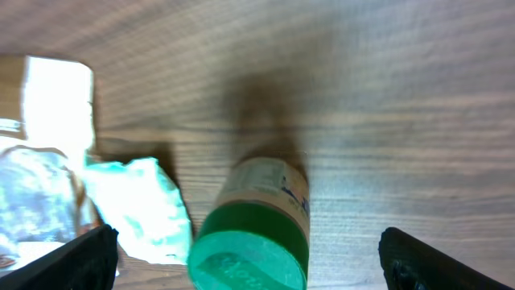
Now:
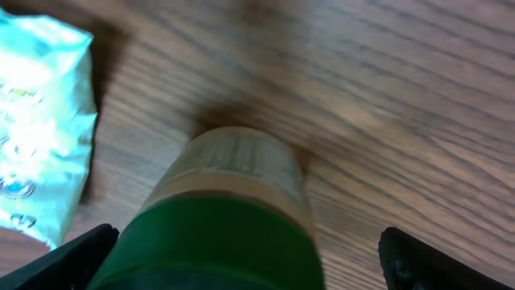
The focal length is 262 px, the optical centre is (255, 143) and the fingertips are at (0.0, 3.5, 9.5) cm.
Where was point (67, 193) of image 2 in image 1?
[184, 236]
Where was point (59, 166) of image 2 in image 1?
[174, 223]
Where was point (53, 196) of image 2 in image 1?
[178, 239]
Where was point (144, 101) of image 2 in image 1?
[195, 170]
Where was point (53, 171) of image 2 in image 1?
[173, 226]
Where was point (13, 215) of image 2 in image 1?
[166, 255]
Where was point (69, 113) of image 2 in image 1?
[165, 193]
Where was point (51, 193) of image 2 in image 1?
[177, 238]
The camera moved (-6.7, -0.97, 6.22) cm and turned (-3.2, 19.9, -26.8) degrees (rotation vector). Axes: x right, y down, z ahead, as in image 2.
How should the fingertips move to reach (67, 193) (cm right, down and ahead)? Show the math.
In image 1: (184, 236)
Lens distortion: small
With the camera's turn undone = (184, 236) rotated by (3.2, -19.9, 26.8) degrees = (36, 164)
Disparity in x = 36 - 67 = -31 px
Pixels from centre = 36 - 255 = -219 px
Depth = (focal length * move right - pixels from centre * move ahead) / disparity = (262 * (-6.7) - (-219) * 6.22) / (-31) = (-1755.4 - (-1362.18)) / (-31) = -393.22 / (-31) = 12.7 cm
Right of the camera = (x - centre x) * depth / focal length = (67 - 255) * 12.7 / 262 = -9.1 cm
Down from the camera = (y - centre y) * depth / focal length = (193 - 143) * 12.7 / 262 = 2.4 cm
Offset = (right, down, depth) - fingertips = (-9.1, 2.4, 12.7) - (0.0, 3.5, 9.5) = (-9.1, -1.1, 3.2) cm
Is that point where the fingertips would close? no
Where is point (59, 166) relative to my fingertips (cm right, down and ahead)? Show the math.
In image 1: (174, 223)
Lens distortion: small
With the camera's turn undone = (174, 223) rotated by (3.2, -19.9, 26.8) degrees = (30, 145)
Disparity in x = 30 - 59 = -29 px
Pixels from centre = 30 - 255 = -225 px
Depth = (focal length * move right - pixels from centre * move ahead) / disparity = (262 * (-6.7) - (-225) * 6.22) / (-29) = (-1755.4 - (-1399.5)) / (-29) = -355.9 / (-29) = 12.3 cm
Right of the camera = (x - centre x) * depth / focal length = (59 - 255) * 12.3 / 262 = -9.2 cm
Down from the camera = (y - centre y) * depth / focal length = (166 - 143) * 12.3 / 262 = 1.1 cm
Offset = (right, down, depth) - fingertips = (-9.2, 1.1, 12.3) - (0.0, 3.5, 9.5) = (-9.2, -2.4, 2.8) cm
Is that point where the fingertips would close? no
